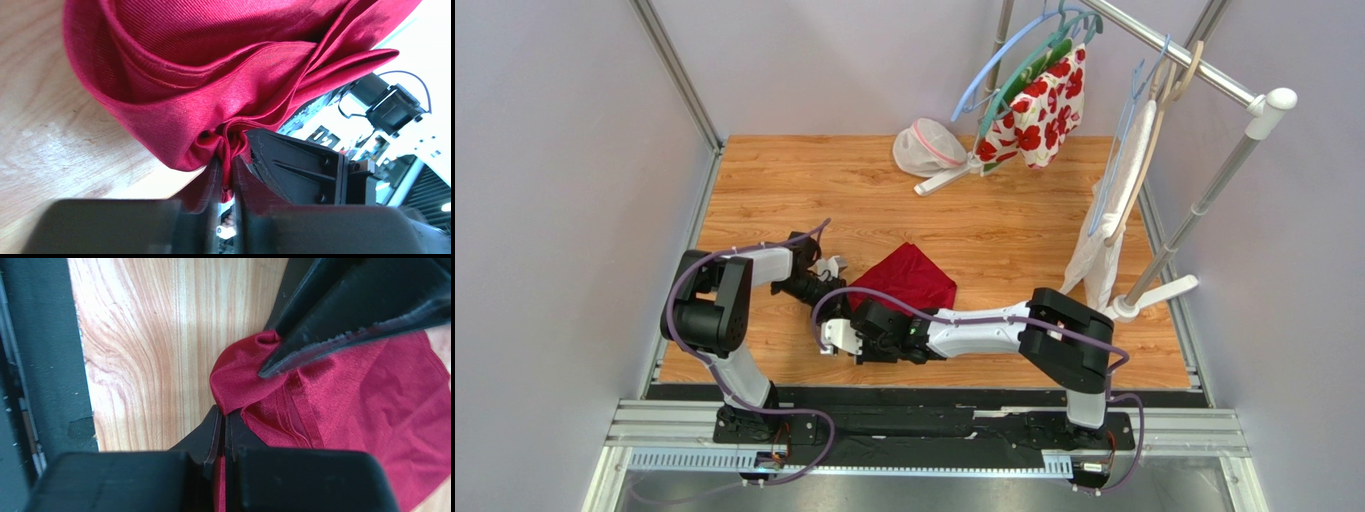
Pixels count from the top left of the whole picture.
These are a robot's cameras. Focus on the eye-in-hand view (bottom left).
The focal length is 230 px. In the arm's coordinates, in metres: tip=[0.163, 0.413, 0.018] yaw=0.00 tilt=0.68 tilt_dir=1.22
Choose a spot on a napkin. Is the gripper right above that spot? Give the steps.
Napkin: pixel (360, 406)
Where the gripper would land: (220, 408)
Gap right in the image: about 0.114 m
Gap up in the image: about -0.009 m
Image right, in the arm's axes = (cos(yaw), sin(yaw)) = (cos(0.00), sin(0.00)) = (1.000, 0.000)
Image up, in the arm's axes = (-sin(yaw), cos(yaw)) = (0.000, 1.000)
Move = gap right * image right + gap up * image up = 0.114 * (1.000, 0.000) + (-0.009) * (0.000, 1.000) = (0.114, -0.009) m
New position = tip + move = (0.163, 0.413) + (0.114, -0.009) = (0.277, 0.404) m
Length of the move = sqrt(0.114^2 + (-0.009)^2) = 0.114 m
Lined up (within 0.02 m)? 0.114 >= 0.02, so no
